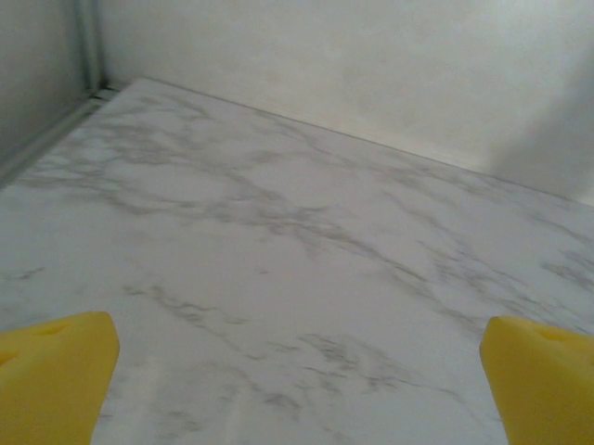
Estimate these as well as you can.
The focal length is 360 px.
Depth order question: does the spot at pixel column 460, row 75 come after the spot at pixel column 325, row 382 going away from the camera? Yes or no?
yes
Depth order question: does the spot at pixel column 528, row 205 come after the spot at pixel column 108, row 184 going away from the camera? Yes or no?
yes
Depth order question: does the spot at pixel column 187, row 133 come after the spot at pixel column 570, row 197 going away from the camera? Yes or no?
no
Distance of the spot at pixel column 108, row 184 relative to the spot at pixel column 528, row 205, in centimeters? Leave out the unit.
53.2
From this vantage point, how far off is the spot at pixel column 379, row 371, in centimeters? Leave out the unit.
27.8
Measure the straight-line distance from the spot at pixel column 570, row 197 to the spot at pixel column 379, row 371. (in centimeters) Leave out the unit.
46.5
